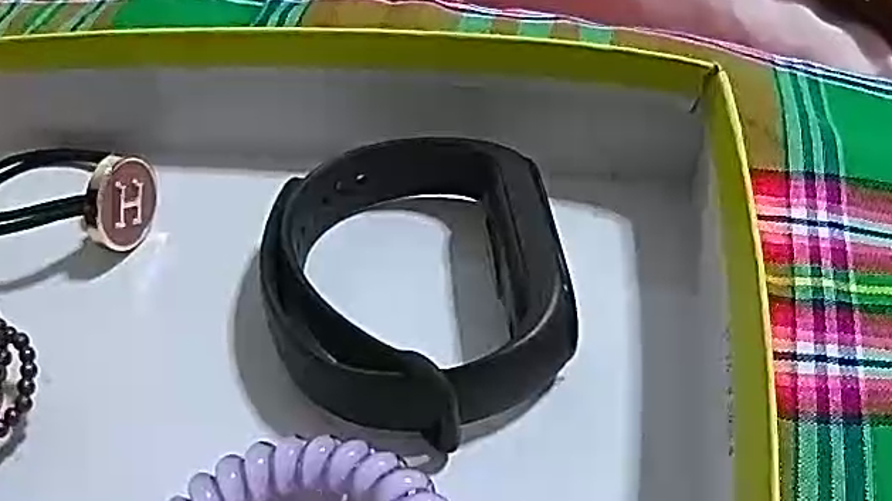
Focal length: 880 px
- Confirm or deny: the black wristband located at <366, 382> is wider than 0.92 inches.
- yes
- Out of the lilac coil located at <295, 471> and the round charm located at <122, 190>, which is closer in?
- the lilac coil
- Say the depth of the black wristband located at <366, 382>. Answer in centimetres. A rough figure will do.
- approximately 14 centimetres
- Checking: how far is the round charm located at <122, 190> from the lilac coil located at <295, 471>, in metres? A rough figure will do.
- approximately 0.07 metres
